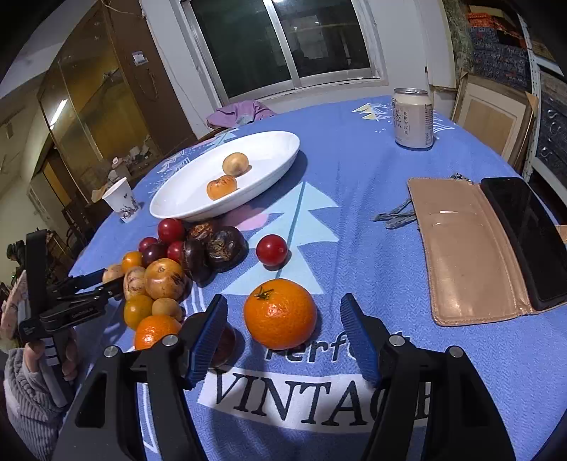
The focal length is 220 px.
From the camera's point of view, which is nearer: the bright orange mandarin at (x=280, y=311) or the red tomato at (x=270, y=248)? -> bright orange mandarin
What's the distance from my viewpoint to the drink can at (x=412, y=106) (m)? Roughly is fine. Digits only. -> 0.22
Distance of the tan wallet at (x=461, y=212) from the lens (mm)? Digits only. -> 156
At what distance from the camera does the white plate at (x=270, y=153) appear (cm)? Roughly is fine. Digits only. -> 35
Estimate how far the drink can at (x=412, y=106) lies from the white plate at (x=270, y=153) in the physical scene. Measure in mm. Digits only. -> 243
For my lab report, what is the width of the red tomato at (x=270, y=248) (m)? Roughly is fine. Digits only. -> 0.03
